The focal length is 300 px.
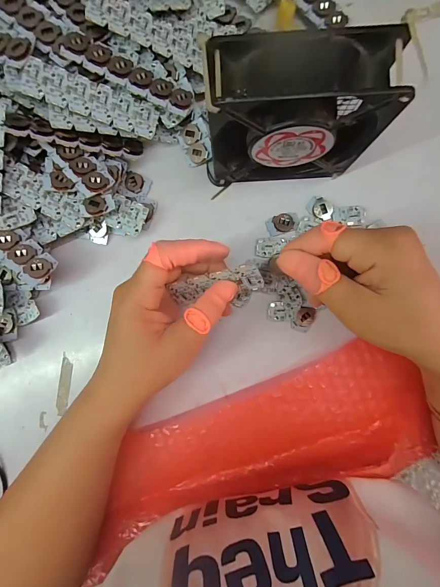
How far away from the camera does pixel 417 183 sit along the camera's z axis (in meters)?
0.282

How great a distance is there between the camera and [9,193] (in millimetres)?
252

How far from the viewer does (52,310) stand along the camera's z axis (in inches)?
11.42

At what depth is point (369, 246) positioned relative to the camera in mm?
182

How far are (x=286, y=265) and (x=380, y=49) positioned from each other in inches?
5.45

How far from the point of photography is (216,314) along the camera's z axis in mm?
213

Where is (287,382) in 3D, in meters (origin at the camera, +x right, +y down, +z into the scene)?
(0.052, 0.069, 0.230)

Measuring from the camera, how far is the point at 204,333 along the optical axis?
20.7 centimetres

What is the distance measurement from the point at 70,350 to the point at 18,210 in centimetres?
13.3

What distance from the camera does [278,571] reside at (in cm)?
17.8

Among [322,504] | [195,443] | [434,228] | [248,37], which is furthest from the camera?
[434,228]

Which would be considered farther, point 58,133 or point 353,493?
point 58,133

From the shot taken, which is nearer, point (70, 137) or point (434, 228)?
point (70, 137)

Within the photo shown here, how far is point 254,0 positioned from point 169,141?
0.153 m

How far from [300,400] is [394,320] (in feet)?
0.310

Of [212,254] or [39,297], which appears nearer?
[212,254]

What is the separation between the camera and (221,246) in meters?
0.209

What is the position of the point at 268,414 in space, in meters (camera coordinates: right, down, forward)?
(0.039, 0.096, 0.238)

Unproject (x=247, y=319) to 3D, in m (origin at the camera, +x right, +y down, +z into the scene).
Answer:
(0.026, 0.025, 0.282)

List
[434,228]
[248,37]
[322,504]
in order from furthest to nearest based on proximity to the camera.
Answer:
[434,228]
[322,504]
[248,37]

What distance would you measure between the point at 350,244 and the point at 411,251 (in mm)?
33

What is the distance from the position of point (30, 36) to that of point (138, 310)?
24.8cm

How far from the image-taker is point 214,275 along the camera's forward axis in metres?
0.218
